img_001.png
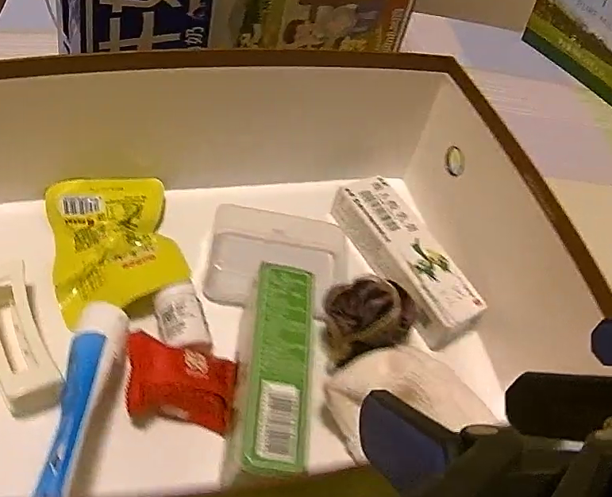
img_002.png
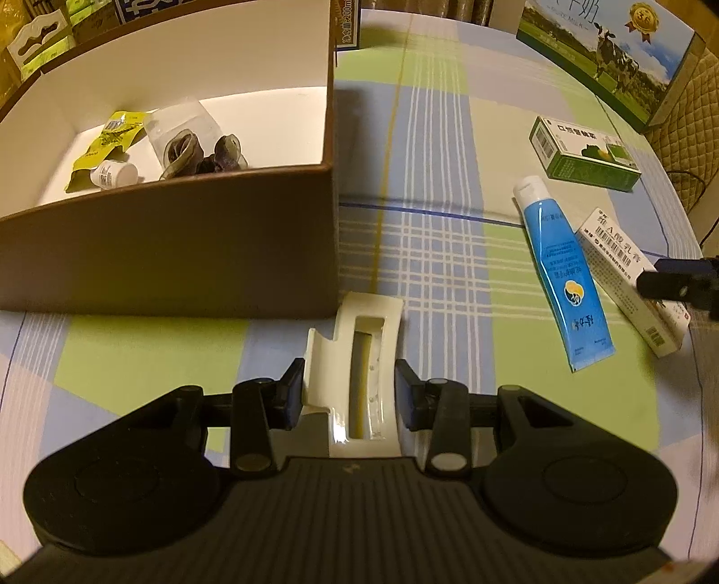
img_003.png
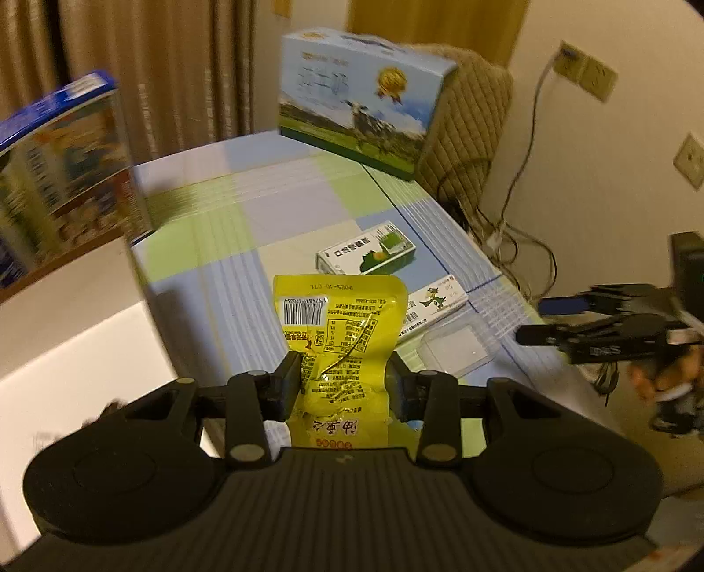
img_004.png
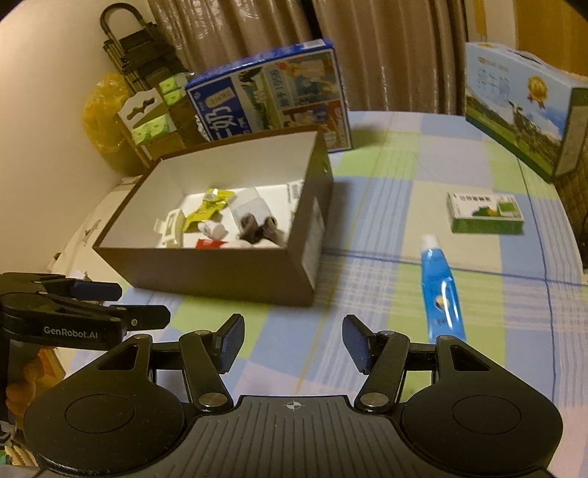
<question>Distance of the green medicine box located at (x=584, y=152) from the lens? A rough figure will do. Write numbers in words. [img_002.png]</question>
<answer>nine inches</answer>
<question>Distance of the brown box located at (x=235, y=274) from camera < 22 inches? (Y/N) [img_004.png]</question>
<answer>Y</answer>
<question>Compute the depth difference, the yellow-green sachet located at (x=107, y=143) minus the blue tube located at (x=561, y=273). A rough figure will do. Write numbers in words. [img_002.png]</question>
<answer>two inches</answer>
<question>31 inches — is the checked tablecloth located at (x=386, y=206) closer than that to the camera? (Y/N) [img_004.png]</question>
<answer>Y</answer>
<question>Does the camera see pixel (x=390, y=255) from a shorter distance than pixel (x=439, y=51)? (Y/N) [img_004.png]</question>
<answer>Y</answer>
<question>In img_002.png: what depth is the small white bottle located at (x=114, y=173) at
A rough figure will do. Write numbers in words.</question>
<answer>nine inches</answer>
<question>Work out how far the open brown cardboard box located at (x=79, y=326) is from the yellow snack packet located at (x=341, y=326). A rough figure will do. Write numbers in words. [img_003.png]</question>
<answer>fourteen inches</answer>
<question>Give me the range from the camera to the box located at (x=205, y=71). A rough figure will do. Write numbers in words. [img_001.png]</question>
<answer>thirteen inches</answer>
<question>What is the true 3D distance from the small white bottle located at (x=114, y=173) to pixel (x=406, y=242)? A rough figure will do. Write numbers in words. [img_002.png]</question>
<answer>ten inches</answer>
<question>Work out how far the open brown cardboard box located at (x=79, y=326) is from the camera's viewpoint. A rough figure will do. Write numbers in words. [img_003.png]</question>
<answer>eleven inches</answer>
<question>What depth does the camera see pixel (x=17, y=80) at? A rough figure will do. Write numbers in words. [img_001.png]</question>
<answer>twelve inches</answer>
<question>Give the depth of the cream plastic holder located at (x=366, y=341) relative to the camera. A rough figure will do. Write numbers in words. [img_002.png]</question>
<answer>six inches</answer>
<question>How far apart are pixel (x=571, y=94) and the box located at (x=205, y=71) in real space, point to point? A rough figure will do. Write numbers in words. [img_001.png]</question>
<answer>twenty inches</answer>
